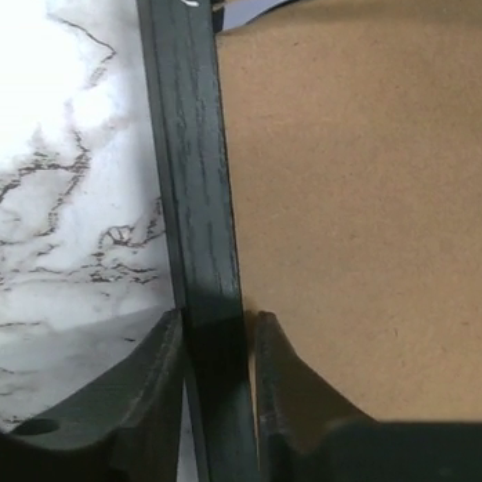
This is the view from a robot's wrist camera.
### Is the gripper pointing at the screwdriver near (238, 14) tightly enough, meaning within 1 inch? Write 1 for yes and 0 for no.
0

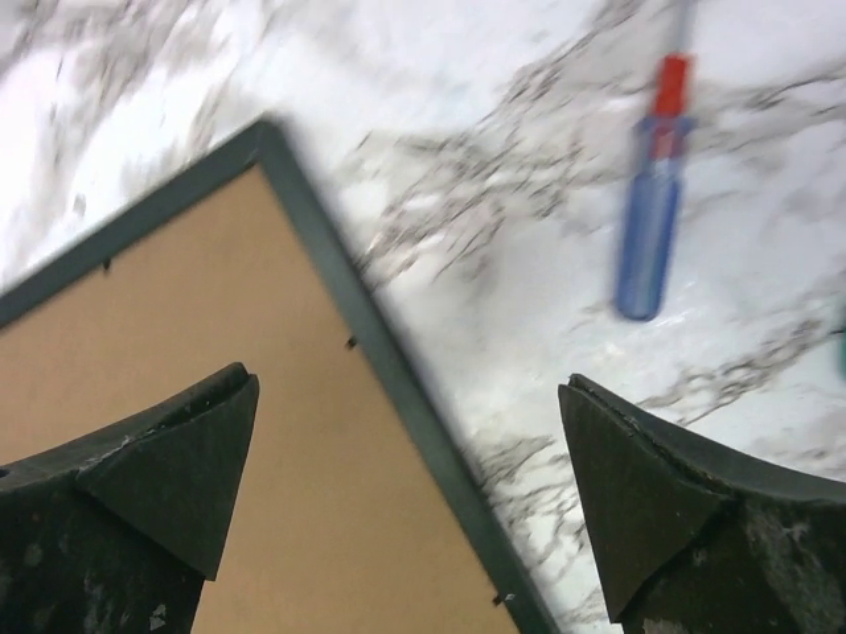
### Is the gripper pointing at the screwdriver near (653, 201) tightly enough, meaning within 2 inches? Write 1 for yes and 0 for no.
0

